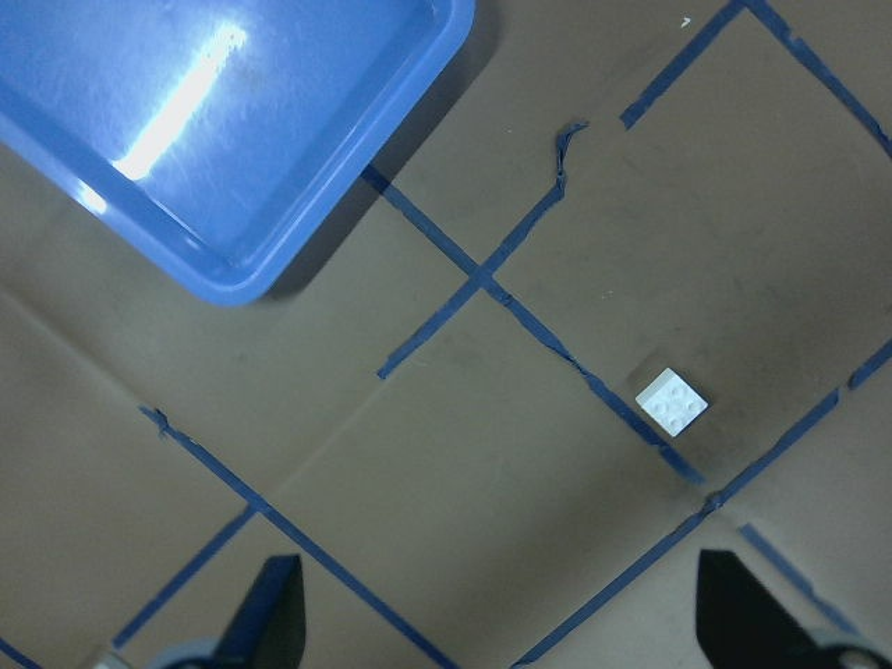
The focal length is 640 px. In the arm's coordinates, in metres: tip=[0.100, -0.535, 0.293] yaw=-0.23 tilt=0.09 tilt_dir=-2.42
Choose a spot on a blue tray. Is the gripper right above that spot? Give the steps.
Blue tray: at (209, 126)
Going straight down, the gripper lands at: (489, 347)
Error right in the image ≈ -0.185 m
Error up in the image ≈ 0.154 m
Image right, in the arm's axes = (cos(yaw), sin(yaw)) = (cos(-0.23), sin(-0.23)) = (0.974, -0.228)
Image up, in the arm's axes = (-sin(yaw), cos(yaw)) = (0.228, 0.974)
Move = error right × image right + error up × image up = -0.185 × (0.974, -0.228) + 0.154 × (0.228, 0.974) = (-0.145, 0.192) m
New position = tip + move = (0.100, -0.535) + (-0.145, 0.192) = (-0.045, -0.343) m
Distance to move = √((-0.145)² + 0.192²) = 0.241 m
Lined up (within 0.02 m)? 0.241 ≥ 0.02, so no
